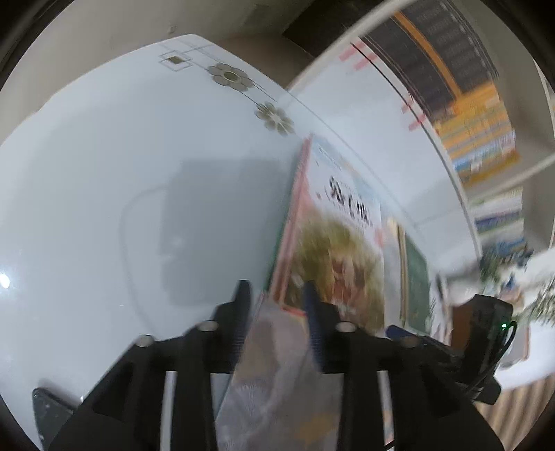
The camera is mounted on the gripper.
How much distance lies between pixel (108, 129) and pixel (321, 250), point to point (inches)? 9.8 in
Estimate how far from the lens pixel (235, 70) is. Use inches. 11.9 in
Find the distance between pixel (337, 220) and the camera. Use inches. 9.0 in
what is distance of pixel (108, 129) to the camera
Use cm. 14.9 cm
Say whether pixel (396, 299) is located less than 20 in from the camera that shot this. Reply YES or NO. YES
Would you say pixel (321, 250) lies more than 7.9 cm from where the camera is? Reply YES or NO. YES
